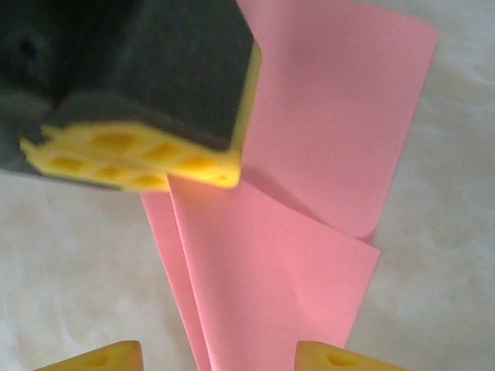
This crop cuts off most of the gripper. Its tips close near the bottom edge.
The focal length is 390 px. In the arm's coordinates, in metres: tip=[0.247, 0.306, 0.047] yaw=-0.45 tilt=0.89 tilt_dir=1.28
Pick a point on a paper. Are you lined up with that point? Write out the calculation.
Paper: pixel (277, 289)
Spot straight below the gripper: (242, 367)
Gap right in the picture ≈ 0.013 m
Gap up in the picture ≈ 0.025 m
Picture right, in the arm's axes = (cos(yaw), sin(yaw)) = (cos(-0.45), sin(-0.45)) = (0.900, -0.435)
Picture up, in the arm's axes = (-sin(yaw), cos(yaw)) = (0.435, 0.900)
Move = gap right · picture right + gap up · picture up = 0.013 · (0.900, -0.435) + 0.025 · (0.435, 0.900) = (0.023, 0.017) m
New position = tip + move = (0.247, 0.306) + (0.023, 0.017) = (0.270, 0.323) m
Length of the move = √(0.023² + 0.017²) = 0.029 m
Lined up (within 0.02 m)? 0.029 ≥ 0.02, so no
